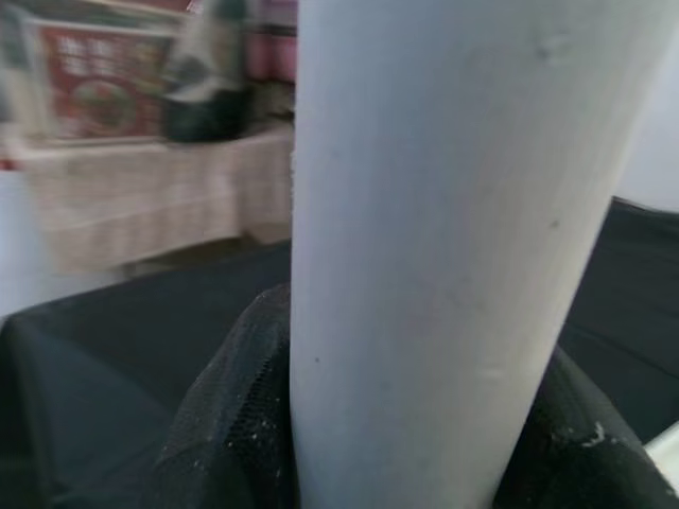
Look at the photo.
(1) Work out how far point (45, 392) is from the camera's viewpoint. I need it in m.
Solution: 0.278 m.
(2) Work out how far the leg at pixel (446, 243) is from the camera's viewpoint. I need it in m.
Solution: 0.051 m.
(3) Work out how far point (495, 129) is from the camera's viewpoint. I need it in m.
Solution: 0.045 m.
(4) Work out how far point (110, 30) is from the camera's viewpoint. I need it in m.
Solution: 0.737 m.
